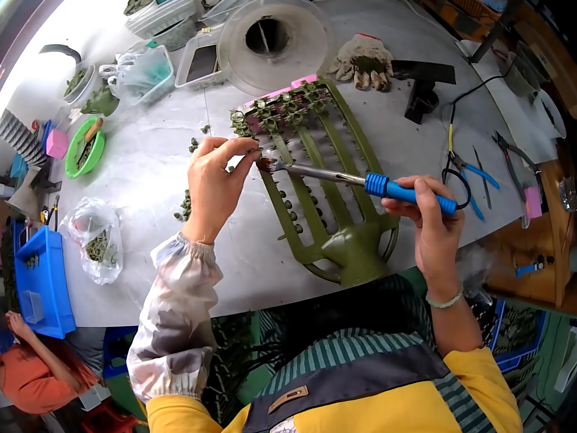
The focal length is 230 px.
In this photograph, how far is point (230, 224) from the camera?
16.61 inches

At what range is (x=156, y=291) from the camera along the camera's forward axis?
0.262m

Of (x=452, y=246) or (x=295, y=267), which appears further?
(x=295, y=267)

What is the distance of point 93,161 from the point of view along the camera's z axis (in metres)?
0.470

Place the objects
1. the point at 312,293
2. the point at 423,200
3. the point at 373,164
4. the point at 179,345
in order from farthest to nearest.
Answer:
1. the point at 312,293
2. the point at 373,164
3. the point at 179,345
4. the point at 423,200

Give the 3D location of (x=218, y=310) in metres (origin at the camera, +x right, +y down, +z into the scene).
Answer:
(-0.131, 0.179, 0.399)

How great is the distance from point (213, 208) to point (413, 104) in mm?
413

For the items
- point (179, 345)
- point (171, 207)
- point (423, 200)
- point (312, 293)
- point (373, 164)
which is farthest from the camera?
point (171, 207)

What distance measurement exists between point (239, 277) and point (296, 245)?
136 mm

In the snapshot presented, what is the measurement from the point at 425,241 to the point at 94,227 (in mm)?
596

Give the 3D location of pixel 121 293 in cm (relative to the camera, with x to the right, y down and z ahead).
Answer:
(-40.7, 18.4, 43.1)

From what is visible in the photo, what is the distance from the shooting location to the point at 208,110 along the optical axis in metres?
0.474

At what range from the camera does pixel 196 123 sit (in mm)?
468

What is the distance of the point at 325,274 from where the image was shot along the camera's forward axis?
1.123 ft

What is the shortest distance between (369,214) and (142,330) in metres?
0.370

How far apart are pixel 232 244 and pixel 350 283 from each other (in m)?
0.221

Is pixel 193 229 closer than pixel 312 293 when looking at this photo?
Yes

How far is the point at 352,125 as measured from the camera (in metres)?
0.347

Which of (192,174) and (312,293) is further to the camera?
(312,293)

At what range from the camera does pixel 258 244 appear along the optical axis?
405 millimetres

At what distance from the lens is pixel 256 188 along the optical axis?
42.5cm

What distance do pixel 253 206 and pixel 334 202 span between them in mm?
155

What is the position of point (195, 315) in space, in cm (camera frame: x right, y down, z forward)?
(-12.9, 13.8, 28.4)
